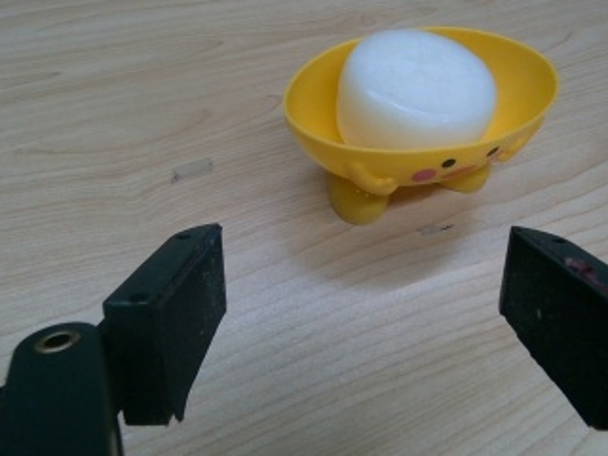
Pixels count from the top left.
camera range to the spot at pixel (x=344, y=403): 15.7 cm
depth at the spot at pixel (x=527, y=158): 22.9 cm
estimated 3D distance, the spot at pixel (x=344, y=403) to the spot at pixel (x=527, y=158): 17.1 cm
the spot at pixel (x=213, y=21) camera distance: 28.4 cm
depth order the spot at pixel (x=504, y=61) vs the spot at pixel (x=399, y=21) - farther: the spot at pixel (x=399, y=21)
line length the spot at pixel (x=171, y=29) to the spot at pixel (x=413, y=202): 19.9 cm
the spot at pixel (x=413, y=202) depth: 20.9 cm
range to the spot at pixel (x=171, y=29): 27.8 cm
